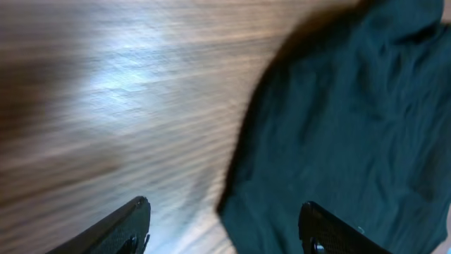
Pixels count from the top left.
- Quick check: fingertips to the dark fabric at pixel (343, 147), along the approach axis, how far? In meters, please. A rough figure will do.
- 0.12 meters.
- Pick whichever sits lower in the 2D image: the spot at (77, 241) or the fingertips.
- The spot at (77, 241).
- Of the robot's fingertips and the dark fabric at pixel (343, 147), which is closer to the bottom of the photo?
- The robot's fingertips.
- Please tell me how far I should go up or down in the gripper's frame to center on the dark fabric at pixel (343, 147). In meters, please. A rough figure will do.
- Down 0.04 meters.
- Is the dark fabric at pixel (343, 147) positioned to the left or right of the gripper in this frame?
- Right.
